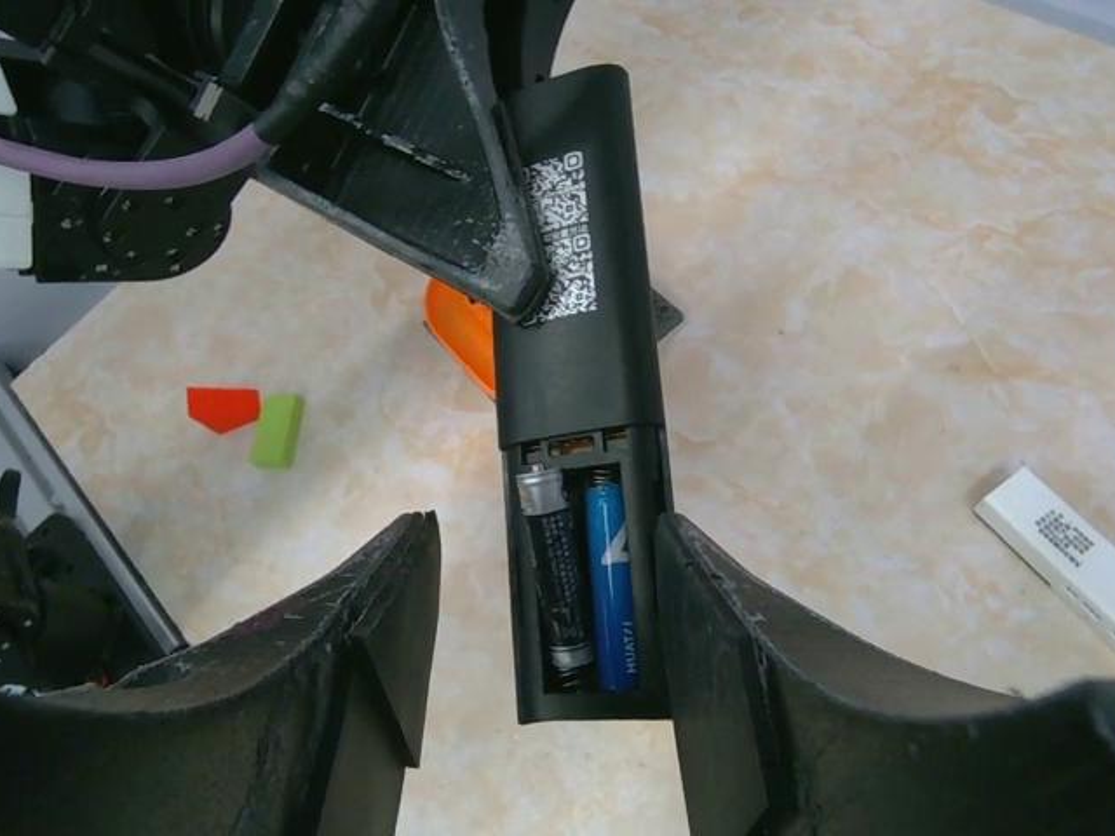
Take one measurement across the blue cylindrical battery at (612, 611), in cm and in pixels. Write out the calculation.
Actual size ≈ 4.5 cm
Edge pixels: (602, 470), (619, 689)
Apparent size = √((619 - 602)² + (689 - 470)²) = 220 px
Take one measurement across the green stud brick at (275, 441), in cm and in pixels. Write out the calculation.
Actual size ≈ 5.2 cm
Edge pixels: (270, 468), (285, 394)
Apparent size = √((285 - 270)² + (468 - 394)²) = 76 px
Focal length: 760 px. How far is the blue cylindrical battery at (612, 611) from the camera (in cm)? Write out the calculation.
Depth = focal length × actual size / apparent size = 760 × 4.5 / 220 = 15.5 cm
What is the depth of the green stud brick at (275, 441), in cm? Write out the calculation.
Depth = focal length × actual size / apparent size = 760 × 5.2 / 76 = 52.0 cm
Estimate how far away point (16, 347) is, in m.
0.649
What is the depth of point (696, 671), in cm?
10.4
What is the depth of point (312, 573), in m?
0.478
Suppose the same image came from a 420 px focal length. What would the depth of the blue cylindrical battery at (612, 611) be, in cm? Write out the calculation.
Depth = focal length × actual size / apparent size = 420 × 4.5 / 220 = 8.6 cm
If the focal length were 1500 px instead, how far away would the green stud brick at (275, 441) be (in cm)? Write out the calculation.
Depth = focal length × actual size / apparent size = 1500 × 5.2 / 76 = 102.6 cm
